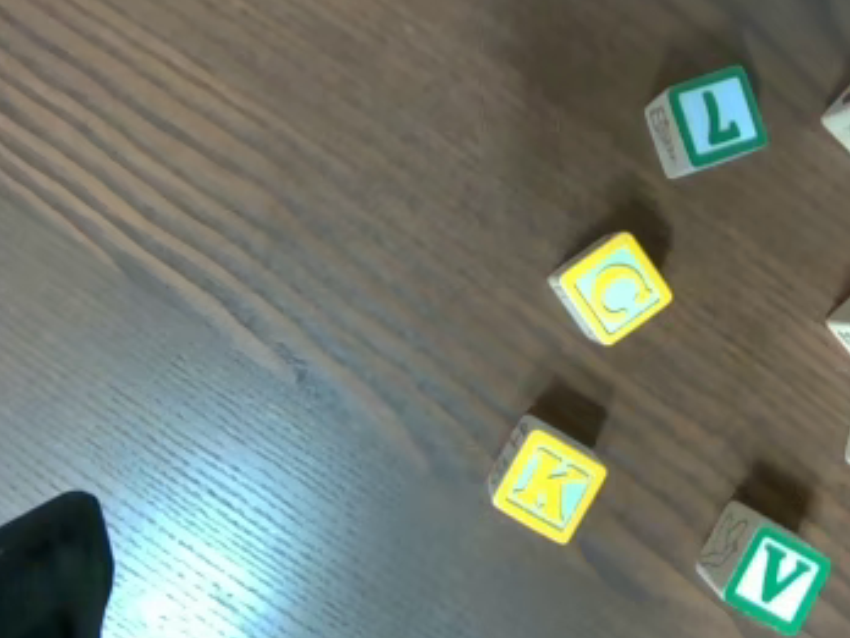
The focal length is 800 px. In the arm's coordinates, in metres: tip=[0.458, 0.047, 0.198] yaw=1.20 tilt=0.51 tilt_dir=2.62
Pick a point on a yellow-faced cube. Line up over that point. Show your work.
Yellow-faced cube: pixel (611, 287)
Where the gripper would land: (436, 377)
Gap right in the image ≈ 0.058 m
Gap up in the image ≈ 0.035 m
Image right, in the arm's axes = (cos(yaw), sin(yaw)) = (cos(1.20), sin(1.20)) = (0.362, 0.932)
Image up, in the arm's axes = (-sin(yaw), cos(yaw)) = (-0.932, 0.362)
Move = gap right × image right + gap up × image up = 0.058 × (0.362, 0.932) + 0.035 × (-0.932, 0.362) = (-0.012, 0.067) m
Goal = tip + move = (0.458, 0.047) + (-0.012, 0.067) = (0.446, 0.114) m
Length of the move = √((-0.012)² + 0.067²) = 0.068 m
Lined up before the move (within 0.02 m)? 0.068 ≥ 0.02, so no
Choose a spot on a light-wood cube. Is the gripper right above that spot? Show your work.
Light-wood cube: pixel (704, 113)
Where the gripper would land: (436, 377)
Gap right in the image ≈ 0.092 m
Gap up in the image ≈ 0.096 m
Image right, in the arm's axes = (cos(yaw), sin(yaw)) = (cos(1.20), sin(1.20)) = (0.362, 0.932)
Image up, in the arm's axes = (-sin(yaw), cos(yaw)) = (-0.932, 0.362)
Move = gap right × image right + gap up × image up = 0.092 × (0.362, 0.932) + 0.096 × (-0.932, 0.362) = (-0.056, 0.120) m
Goal = tip + move = (0.458, 0.047) + (-0.056, 0.120) = (0.402, 0.167) m
Length of the move = √((-0.056)² + 0.120²) = 0.132 m
Lined up (within 0.02 m)? 0.132 ≥ 0.02, so no
